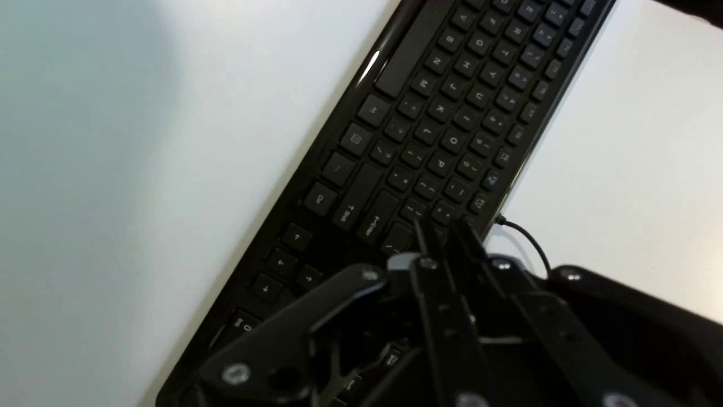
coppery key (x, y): not in the image
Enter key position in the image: (378, 218)
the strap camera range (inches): no strap in view
